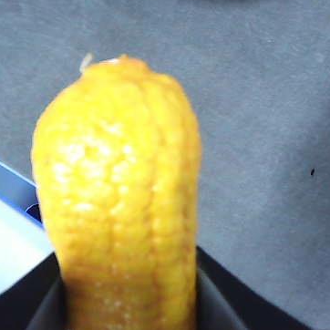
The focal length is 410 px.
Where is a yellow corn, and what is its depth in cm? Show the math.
Position in the image: (120, 220)
Opposite edges: (44, 226), (196, 224)
Size in the image = sqrt((196 - 44)**2 + (226 - 224)**2) = 152 px
True size ~ 3.7 cm
Depth = focal length * true size / size in the image = 410 * 3.7 / 152 = 10.0 cm
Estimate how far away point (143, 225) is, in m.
0.093
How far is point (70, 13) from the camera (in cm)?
39.0
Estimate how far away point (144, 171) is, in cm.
9.0
